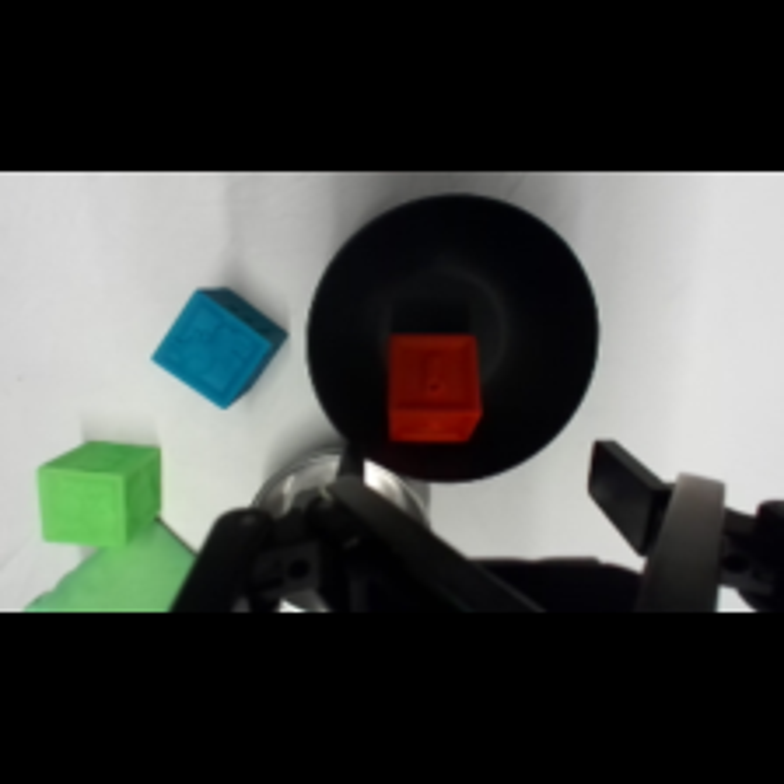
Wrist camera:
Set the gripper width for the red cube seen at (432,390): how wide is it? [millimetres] Roughly 53 mm
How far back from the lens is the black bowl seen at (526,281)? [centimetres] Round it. Roughly 28 cm
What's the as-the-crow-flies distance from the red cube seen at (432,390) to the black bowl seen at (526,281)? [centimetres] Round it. Roughly 10 cm
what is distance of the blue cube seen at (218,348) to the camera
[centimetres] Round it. Roughly 26 cm
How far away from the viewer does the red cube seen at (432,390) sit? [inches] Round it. Roughly 10 in
